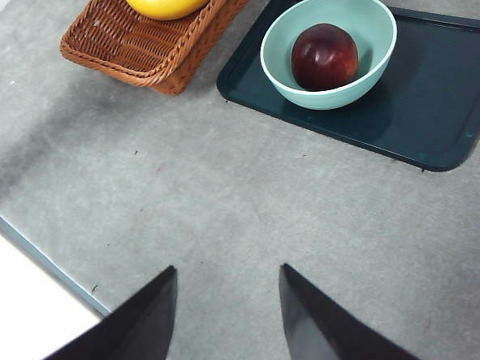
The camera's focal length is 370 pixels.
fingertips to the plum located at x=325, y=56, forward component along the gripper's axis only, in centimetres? Counting only the direction the gripper points, the plum located at x=325, y=56 is ahead of the jaw tips by 24.7 centimetres.
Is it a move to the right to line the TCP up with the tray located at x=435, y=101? Yes
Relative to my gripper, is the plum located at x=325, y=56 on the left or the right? For alignment with the plum located at x=325, y=56, the direction of travel is right.
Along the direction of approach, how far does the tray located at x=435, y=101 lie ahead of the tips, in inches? Along the gripper's pointing direction, the tray located at x=435, y=101 lies ahead of the fingertips by 9.3 inches.
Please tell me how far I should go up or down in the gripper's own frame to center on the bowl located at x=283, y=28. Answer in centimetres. The gripper's vertical error to the bowl located at x=283, y=28, expressed in its own frame, is 8.9 centimetres up.
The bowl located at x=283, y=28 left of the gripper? No
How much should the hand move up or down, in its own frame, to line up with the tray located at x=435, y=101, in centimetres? The up/down offset of the tray located at x=435, y=101 from the tool axis, in the gripper frame, is 2.5 centimetres up.
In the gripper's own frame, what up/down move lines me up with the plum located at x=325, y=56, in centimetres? In the tool frame, the vertical correction needed to align with the plum located at x=325, y=56 is 6.4 centimetres up.
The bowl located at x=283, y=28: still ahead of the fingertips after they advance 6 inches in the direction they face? Yes
